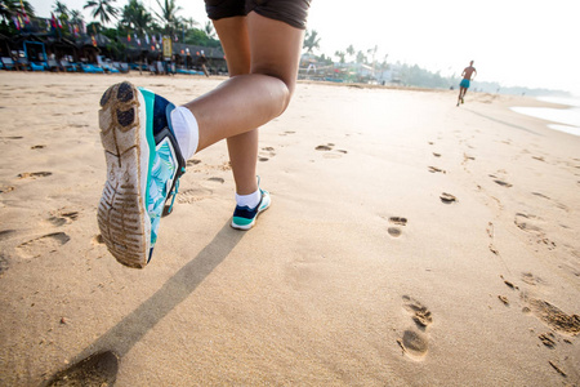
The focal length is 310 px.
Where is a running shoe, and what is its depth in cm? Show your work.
Position in the image: (137, 170)
Edge pixels: (133, 266), (139, 88)
Size in the image = sqrt((139 - 133)^2 + (266 - 88)^2) = 178 px
Real size ≈ 25.5 cm
Distance = focal length * real size / size in the image = 310 * 25.5 / 178 = 44.4 cm
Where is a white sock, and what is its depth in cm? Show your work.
Position in the image: (186, 130)
Edge pixels: (179, 106), (190, 158)
Size in the image = sqrt((190 - 179)^2 + (158 - 106)^2) = 53 px
Real size ≈ 7.7 cm
Distance = focal length * real size / size in the image = 310 * 7.7 / 53 = 45.0 cm
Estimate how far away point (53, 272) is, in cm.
57.2
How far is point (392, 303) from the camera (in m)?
0.565
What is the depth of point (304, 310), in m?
0.541
